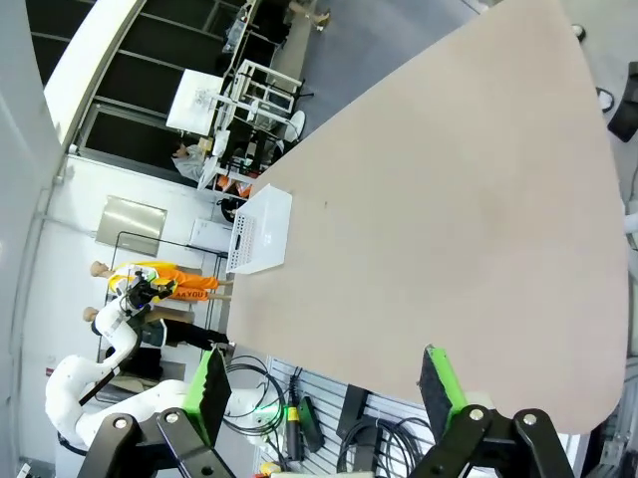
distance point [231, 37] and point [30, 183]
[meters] 3.3
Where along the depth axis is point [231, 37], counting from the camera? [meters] 4.4
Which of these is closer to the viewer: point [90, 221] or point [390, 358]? point [390, 358]
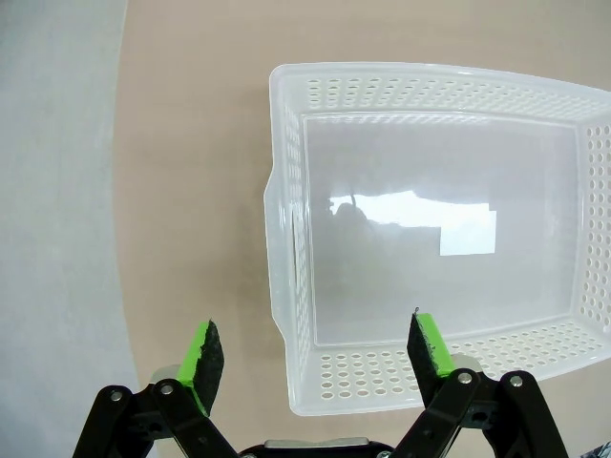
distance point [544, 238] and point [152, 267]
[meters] 0.3
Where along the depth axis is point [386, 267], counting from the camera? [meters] 0.3
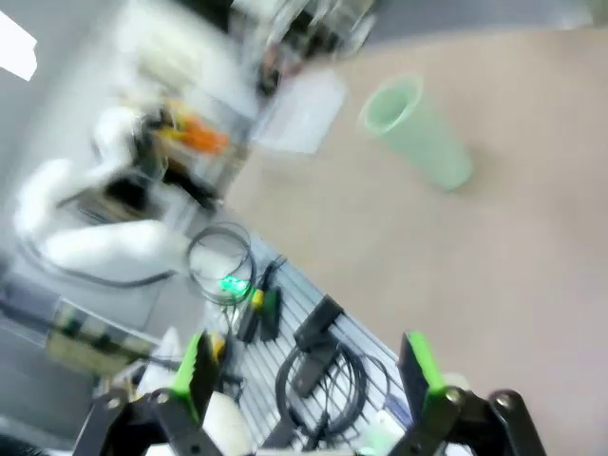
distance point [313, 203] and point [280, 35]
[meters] 2.7
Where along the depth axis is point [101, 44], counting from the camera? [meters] 3.1
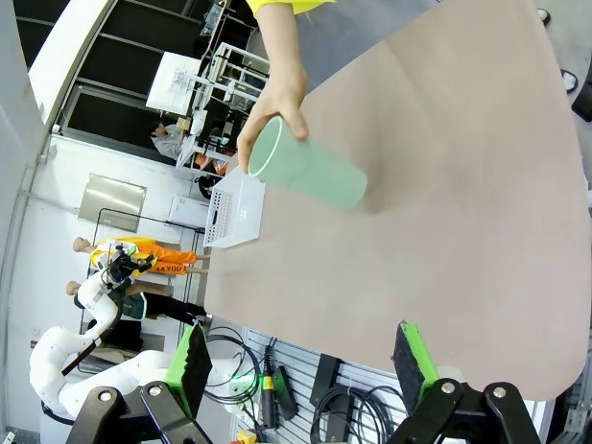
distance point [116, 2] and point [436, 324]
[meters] 5.8
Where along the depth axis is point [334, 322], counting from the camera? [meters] 0.6
